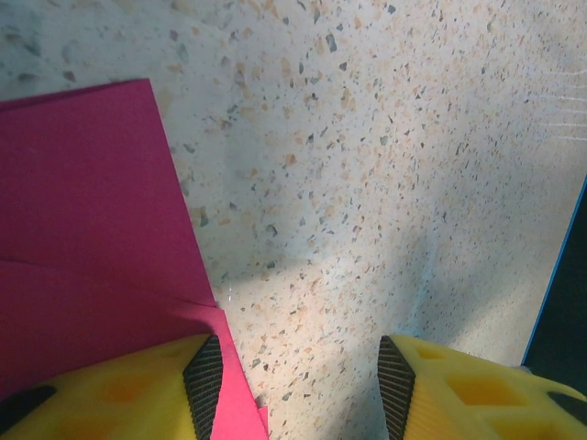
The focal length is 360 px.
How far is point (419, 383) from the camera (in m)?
0.065
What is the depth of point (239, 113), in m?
0.081
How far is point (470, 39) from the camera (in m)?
0.144
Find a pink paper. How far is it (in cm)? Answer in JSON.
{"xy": [93, 205], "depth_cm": 6.3}
